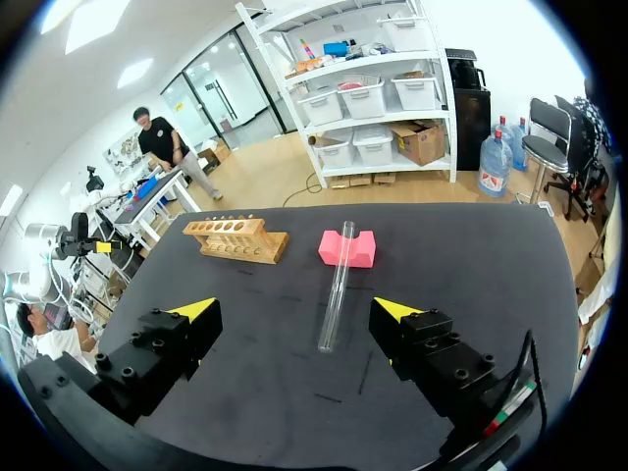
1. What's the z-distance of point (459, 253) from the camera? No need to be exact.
approximately 25 cm
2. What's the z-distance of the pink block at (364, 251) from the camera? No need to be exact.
approximately 28 cm
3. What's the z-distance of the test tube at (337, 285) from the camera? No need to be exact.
approximately 28 cm
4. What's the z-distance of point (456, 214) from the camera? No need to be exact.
approximately 29 cm
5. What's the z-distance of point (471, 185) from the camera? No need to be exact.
approximately 118 cm
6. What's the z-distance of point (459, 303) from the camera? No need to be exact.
approximately 20 cm
